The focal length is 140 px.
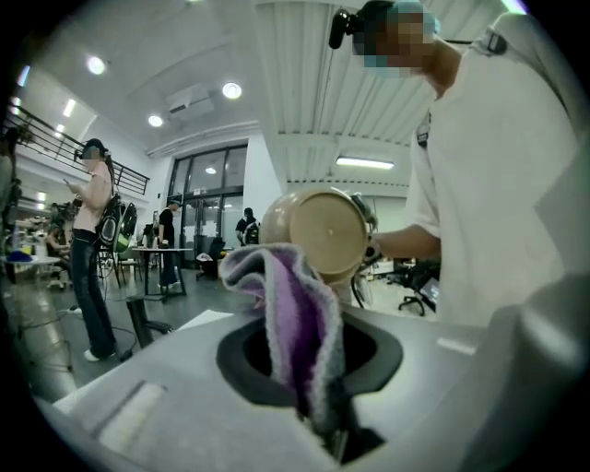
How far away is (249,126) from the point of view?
379.8 cm

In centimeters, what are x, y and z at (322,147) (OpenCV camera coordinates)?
(36.7, -157.3, 227.3)

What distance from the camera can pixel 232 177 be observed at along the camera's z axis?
4387 millimetres

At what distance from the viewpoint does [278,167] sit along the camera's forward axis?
2.78 m

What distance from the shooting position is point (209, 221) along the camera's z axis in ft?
13.85

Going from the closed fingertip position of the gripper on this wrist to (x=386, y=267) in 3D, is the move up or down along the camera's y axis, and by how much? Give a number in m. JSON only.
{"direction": "down", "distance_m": 0.845}

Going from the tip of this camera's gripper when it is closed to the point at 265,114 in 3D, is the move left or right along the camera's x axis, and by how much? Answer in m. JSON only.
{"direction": "left", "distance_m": 0.476}

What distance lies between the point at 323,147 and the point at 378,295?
3.06m

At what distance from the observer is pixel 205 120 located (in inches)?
136.71

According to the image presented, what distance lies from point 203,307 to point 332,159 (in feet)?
12.01

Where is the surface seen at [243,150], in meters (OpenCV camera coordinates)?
(-2.132, -3.060, 4.465)

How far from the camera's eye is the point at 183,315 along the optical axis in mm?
1189

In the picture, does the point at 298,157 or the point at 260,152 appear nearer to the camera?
the point at 298,157

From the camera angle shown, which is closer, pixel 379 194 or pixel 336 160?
pixel 336 160

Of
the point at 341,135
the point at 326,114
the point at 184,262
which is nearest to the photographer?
the point at 326,114

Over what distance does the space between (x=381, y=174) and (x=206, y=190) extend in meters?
5.68

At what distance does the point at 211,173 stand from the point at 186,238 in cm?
247.8

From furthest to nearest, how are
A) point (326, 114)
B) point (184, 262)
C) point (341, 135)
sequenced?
point (184, 262) > point (341, 135) > point (326, 114)

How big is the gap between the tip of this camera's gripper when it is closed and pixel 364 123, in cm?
269.6

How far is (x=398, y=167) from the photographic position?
3.08 metres

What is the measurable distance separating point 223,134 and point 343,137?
14.060 ft

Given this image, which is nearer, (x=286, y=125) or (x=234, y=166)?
(x=286, y=125)

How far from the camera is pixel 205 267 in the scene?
327.1cm

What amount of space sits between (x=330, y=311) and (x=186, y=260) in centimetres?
561.6

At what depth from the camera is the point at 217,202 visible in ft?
14.06

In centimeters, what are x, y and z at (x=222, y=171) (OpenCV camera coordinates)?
(-282.9, -224.8, 434.4)

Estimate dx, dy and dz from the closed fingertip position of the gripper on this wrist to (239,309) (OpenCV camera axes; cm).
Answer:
(-84.3, 95.7, 152.6)
